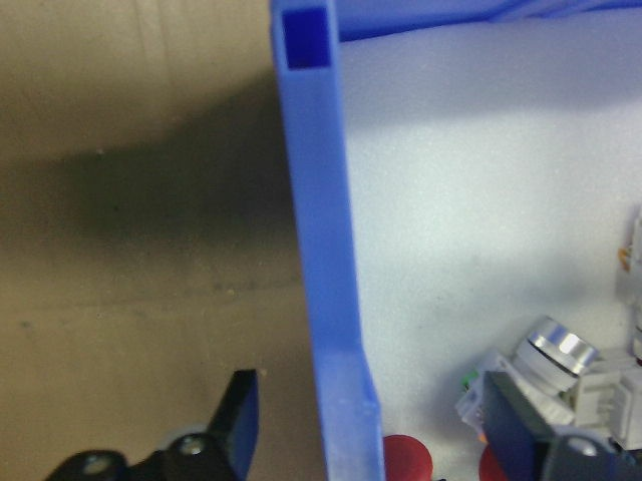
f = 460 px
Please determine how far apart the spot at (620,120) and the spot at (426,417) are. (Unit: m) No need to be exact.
0.19 meters
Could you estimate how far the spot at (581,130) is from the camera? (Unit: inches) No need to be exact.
9 inches
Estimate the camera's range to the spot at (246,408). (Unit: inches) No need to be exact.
5 inches
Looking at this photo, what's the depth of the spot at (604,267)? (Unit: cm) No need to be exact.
26 centimeters
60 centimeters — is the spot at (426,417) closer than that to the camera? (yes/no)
yes
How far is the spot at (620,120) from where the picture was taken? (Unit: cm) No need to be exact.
23 centimeters
